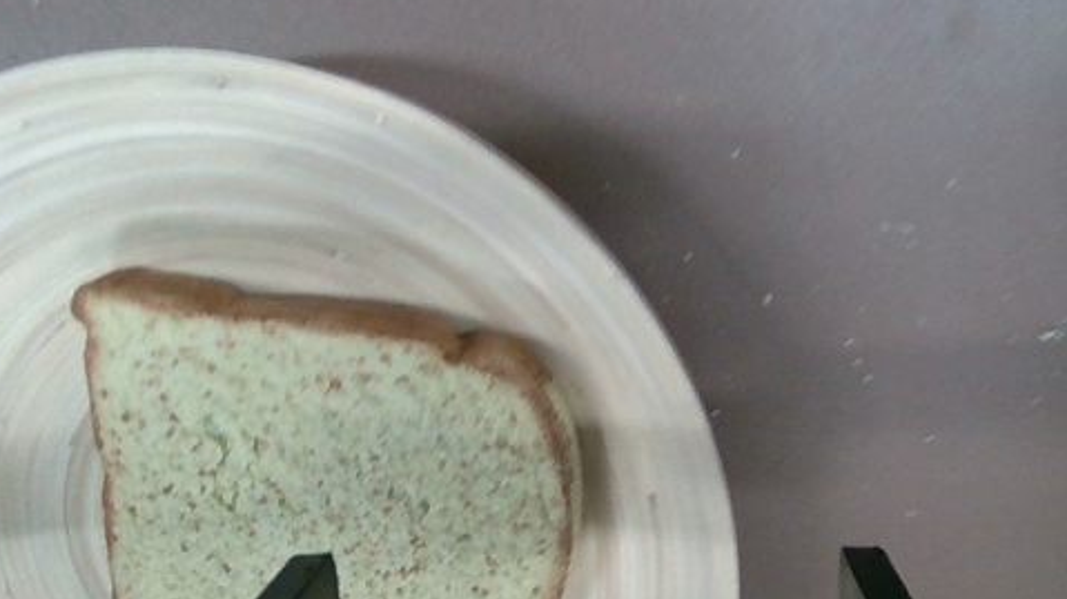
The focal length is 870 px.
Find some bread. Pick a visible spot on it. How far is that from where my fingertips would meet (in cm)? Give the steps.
Where the fingertips would meet: at (590, 566), depth: about 16.4 cm
Bread: at (272, 426), depth: about 23.8 cm
Forward = object depth - fingertip depth = 23.8 - 16.4 = 7.4 cm
Right of the fingertips: about -9.3 cm
Down from the fingertips: about -1.2 cm
Distance = sqrt(forward^2 + right^2 + down^2) = sqrt(7.4^2 + (-9.3)^2 + (-1.2)^2) = 11.9 cm
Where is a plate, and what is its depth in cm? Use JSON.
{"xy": [248, 170], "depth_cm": 22.8}
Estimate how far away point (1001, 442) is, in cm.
26.2
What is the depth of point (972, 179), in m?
0.248
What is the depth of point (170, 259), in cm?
24.5
